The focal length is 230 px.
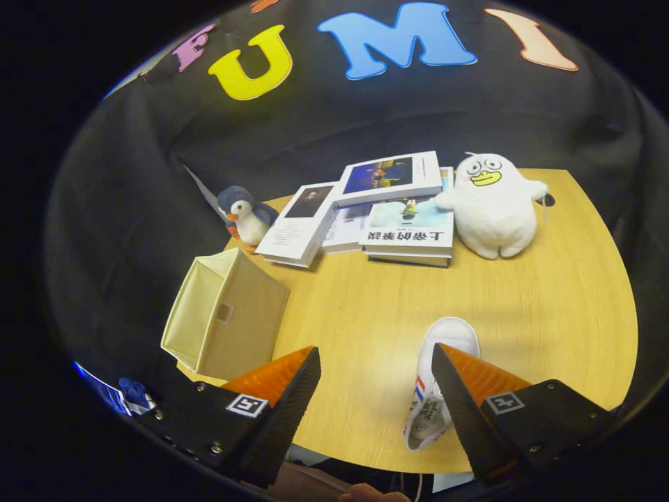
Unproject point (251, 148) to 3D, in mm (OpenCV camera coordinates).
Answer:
(-355, -466, 798)

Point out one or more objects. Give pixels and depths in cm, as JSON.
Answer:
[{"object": "cream cloth box", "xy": [225, 320], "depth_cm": 35.2}, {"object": "small toy penguin", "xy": [244, 214], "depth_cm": 58.9}, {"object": "fat white toy duck", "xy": [494, 203], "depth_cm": 27.1}, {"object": "white shoe", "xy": [424, 373], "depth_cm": 24.5}, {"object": "table", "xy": [536, 306], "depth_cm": 25.0}]

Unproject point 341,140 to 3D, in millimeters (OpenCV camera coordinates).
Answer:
(7, -409, 664)

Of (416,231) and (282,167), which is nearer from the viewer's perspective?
(416,231)

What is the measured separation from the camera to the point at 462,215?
13.09 inches

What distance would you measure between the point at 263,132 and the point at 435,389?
94.8 centimetres

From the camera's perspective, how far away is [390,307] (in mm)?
391

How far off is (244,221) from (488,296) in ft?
2.029

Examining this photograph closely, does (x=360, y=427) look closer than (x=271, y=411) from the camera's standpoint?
No

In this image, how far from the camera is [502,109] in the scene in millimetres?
357

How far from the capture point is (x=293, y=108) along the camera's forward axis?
0.603m

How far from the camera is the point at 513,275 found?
12.06 inches

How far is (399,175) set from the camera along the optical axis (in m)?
0.475

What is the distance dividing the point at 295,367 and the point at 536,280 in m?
0.402

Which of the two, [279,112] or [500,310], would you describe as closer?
[500,310]

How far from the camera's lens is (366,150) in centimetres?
66.5

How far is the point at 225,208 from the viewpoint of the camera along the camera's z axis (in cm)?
56.0

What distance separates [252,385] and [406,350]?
302 millimetres
